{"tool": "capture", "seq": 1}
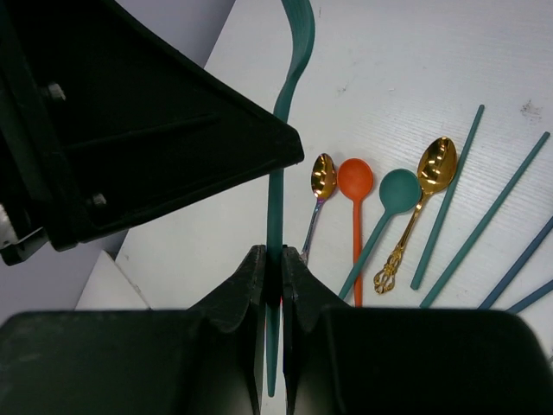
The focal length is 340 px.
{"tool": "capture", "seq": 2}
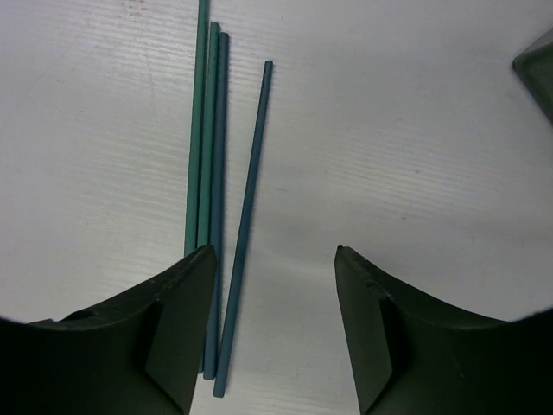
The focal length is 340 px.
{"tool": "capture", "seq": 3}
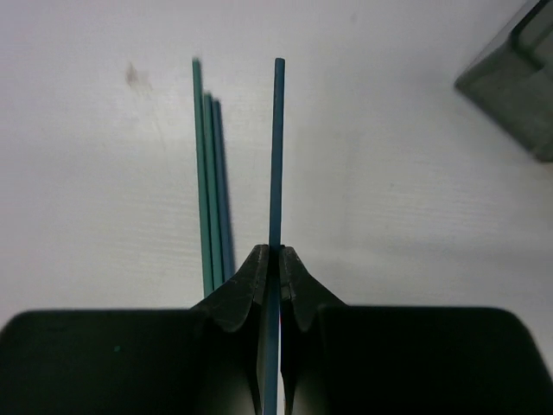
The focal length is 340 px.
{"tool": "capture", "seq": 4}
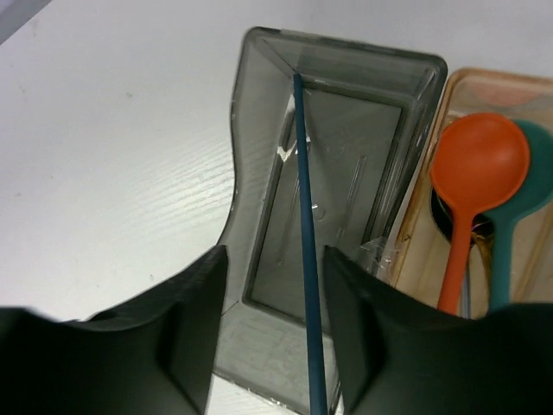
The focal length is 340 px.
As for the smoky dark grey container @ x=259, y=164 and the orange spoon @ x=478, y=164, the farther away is the smoky dark grey container.
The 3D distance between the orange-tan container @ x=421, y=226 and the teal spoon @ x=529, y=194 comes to 2.1 inches.
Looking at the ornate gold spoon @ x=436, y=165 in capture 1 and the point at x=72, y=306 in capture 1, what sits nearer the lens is the ornate gold spoon @ x=436, y=165 in capture 1.
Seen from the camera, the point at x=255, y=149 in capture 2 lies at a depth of 6.9 inches.
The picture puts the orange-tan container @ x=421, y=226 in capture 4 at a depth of 7.3 inches.
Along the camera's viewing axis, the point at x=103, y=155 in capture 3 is 8.6 inches out.
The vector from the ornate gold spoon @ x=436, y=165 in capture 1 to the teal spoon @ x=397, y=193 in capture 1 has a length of 1.7 inches.
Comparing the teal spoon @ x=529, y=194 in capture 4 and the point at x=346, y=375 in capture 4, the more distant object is the teal spoon @ x=529, y=194 in capture 4.
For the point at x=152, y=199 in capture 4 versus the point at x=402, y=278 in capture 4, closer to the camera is the point at x=402, y=278 in capture 4.
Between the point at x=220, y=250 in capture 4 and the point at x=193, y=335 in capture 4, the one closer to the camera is the point at x=193, y=335 in capture 4.
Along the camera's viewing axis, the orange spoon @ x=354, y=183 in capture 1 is 14.5 inches out.
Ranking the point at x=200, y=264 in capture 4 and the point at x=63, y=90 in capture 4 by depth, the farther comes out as the point at x=63, y=90 in capture 4.
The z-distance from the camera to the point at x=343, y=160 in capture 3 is 8.2 inches.
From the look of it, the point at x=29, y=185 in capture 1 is 3.0 inches from the camera.
